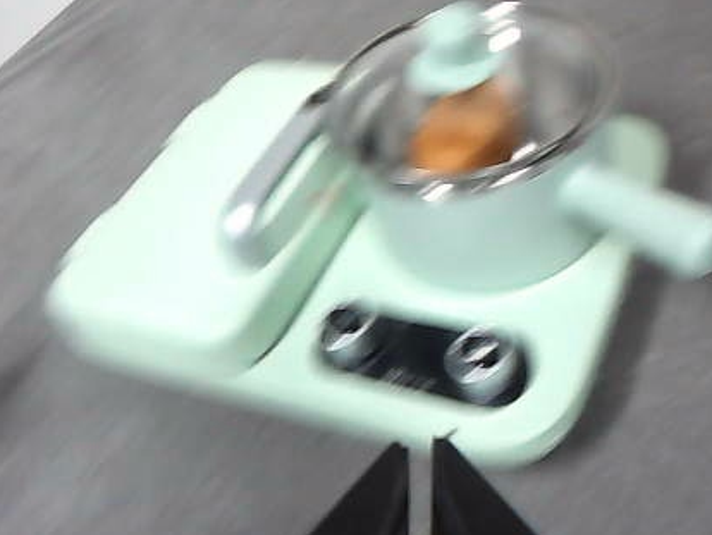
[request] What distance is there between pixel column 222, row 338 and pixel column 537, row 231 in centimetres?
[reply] around 19.1 centimeters
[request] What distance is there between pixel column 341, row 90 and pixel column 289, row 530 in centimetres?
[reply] around 26.4 centimeters
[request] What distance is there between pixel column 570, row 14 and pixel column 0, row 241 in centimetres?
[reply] around 56.5 centimeters
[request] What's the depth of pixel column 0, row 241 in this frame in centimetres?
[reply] around 74.8 centimeters
